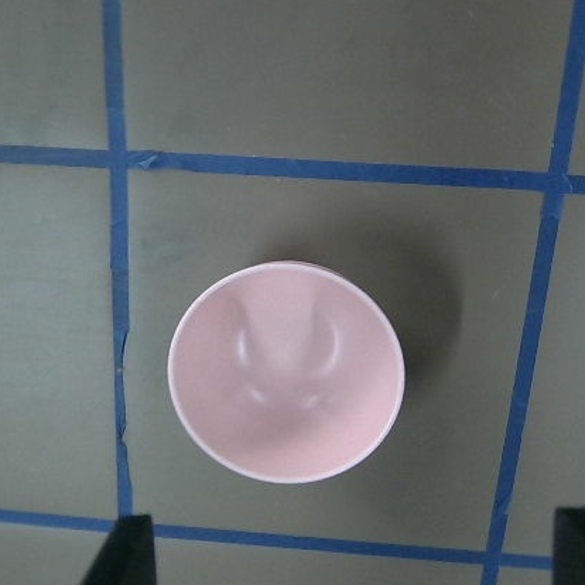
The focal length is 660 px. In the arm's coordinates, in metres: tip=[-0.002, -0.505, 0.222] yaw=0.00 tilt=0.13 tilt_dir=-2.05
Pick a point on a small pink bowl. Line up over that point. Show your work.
Small pink bowl: pixel (287, 366)
Going straight down, the gripper lands at: (348, 319)
Offset right in the image ≈ -0.036 m
Offset up in the image ≈ -0.033 m
Image right, in the arm's axes = (cos(yaw), sin(yaw)) = (cos(0.00), sin(0.00)) = (1.000, 0.000)
Image up, in the arm's axes = (-sin(yaw), cos(yaw)) = (0.000, 1.000)
Move = offset right × image right + offset up × image up = -0.036 × (1.000, 0.000) + (-0.033) × (0.000, 1.000) = (-0.036, -0.033) m
Target = tip + move = (-0.002, -0.505) + (-0.036, -0.033) = (-0.038, -0.538) m
Length of the move = √((-0.036)² + (-0.033)²) = 0.049 m
Lined up to begin with (within 0.02 m)? 0.049 ≥ 0.02, so no
